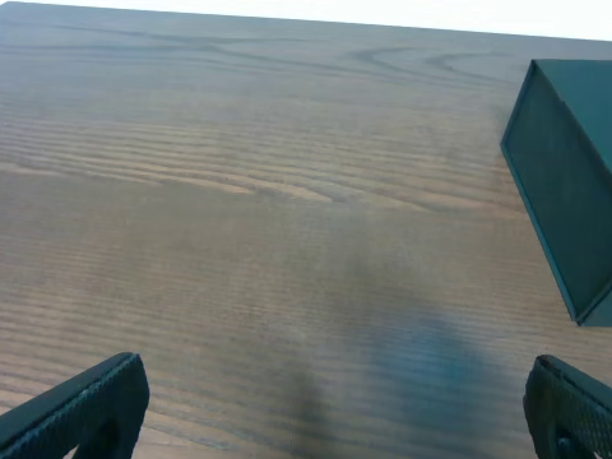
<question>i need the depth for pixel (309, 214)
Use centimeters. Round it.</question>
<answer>31 cm.</answer>
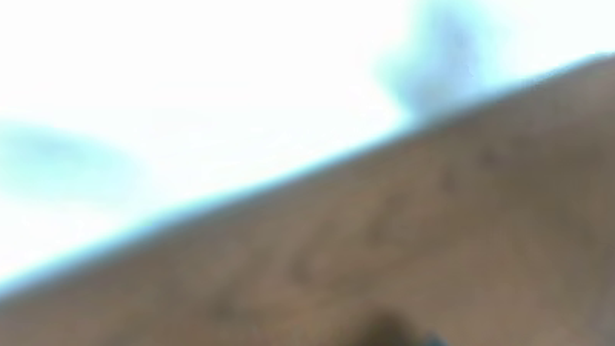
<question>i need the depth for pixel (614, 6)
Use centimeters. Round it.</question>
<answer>80 cm.</answer>
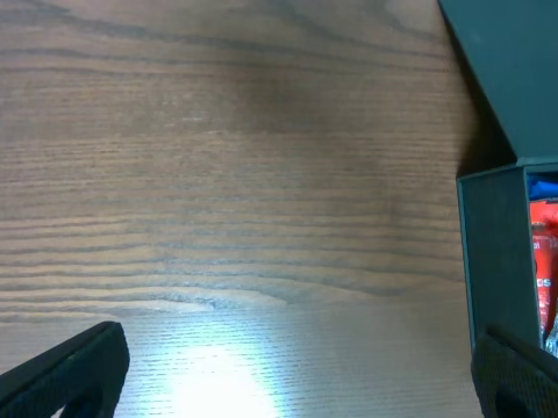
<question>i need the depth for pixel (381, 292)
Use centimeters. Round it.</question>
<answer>32 cm.</answer>
